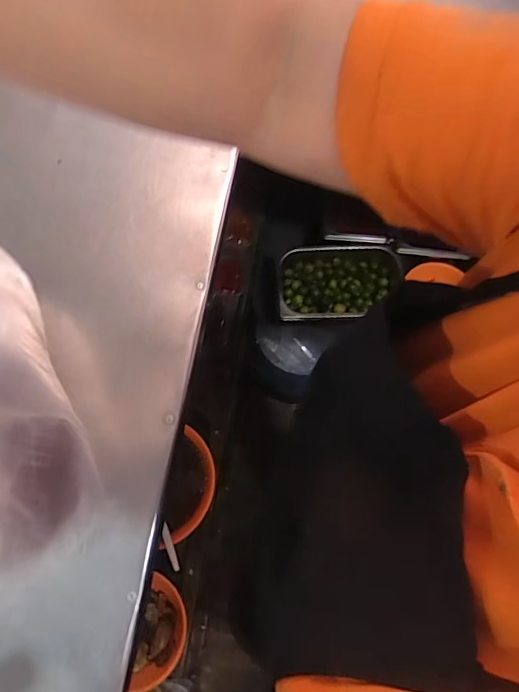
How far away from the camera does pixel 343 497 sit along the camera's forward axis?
1443 millimetres

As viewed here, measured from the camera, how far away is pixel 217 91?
0.22 meters

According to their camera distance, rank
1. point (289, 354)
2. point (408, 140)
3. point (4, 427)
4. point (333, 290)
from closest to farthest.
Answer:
point (408, 140)
point (4, 427)
point (333, 290)
point (289, 354)

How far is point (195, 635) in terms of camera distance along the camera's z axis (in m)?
1.33

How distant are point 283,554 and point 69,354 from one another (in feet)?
3.54

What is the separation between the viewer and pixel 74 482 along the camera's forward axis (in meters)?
0.34

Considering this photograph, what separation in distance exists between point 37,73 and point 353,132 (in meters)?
0.14

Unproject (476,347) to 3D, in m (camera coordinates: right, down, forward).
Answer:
(0.111, 0.001, 0.243)

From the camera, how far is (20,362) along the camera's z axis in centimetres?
31.2

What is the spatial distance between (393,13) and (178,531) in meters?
0.80

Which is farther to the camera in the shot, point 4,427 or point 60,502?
point 60,502

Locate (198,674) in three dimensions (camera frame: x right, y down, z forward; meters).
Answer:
(-0.163, 0.882, 1.287)

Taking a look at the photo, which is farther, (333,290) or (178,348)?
(333,290)

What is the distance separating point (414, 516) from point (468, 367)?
1303 millimetres

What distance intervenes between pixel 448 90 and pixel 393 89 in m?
0.02

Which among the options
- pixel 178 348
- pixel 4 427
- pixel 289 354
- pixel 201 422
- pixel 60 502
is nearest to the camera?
pixel 4 427

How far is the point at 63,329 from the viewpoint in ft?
1.62

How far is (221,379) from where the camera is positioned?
0.94 m

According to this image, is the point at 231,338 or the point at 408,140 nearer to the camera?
the point at 408,140

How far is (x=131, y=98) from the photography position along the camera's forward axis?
220 millimetres

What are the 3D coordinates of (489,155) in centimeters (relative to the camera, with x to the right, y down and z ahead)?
(10.2, -8.5, 21.1)

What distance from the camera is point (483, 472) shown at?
224mm

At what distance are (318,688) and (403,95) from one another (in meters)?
0.28
